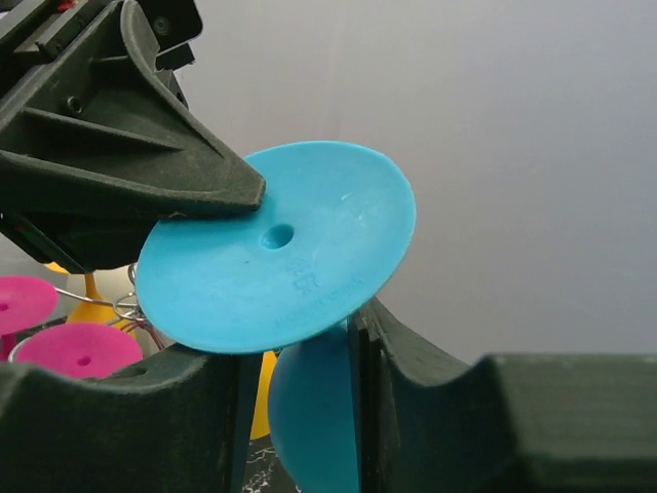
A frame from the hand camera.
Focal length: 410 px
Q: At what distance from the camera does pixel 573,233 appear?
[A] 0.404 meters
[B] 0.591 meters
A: B
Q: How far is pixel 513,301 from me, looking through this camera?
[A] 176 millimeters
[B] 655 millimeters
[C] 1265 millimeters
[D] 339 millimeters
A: B
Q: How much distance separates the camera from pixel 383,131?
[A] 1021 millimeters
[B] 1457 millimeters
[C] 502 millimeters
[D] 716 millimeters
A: D
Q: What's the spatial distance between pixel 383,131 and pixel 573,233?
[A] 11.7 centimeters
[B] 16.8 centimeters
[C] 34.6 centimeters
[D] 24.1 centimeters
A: C
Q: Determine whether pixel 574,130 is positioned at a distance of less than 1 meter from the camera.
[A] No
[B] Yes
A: B
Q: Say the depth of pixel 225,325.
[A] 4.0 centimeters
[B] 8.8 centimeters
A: B
